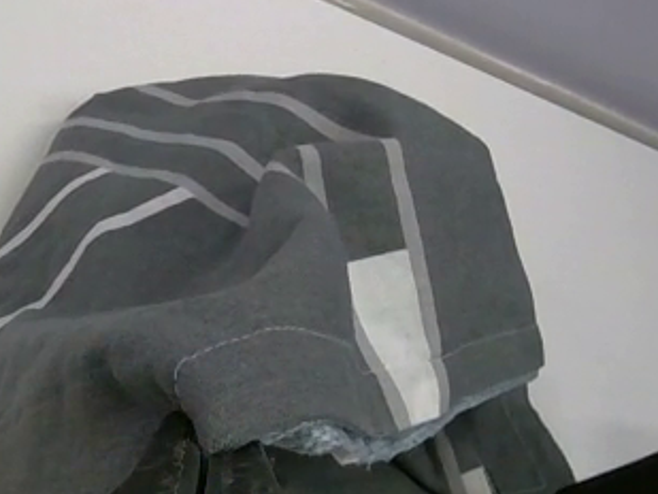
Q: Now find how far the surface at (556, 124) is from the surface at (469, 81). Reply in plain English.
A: Best guess: 9.1 cm.
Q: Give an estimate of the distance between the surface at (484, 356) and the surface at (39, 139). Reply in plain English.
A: The distance is about 22.0 cm.
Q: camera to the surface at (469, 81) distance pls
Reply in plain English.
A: It's 62.9 cm away.
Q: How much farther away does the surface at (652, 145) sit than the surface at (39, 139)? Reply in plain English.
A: It's 39.5 cm farther away.
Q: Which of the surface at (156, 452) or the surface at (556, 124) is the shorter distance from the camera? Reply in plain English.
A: Looks like the surface at (156, 452).
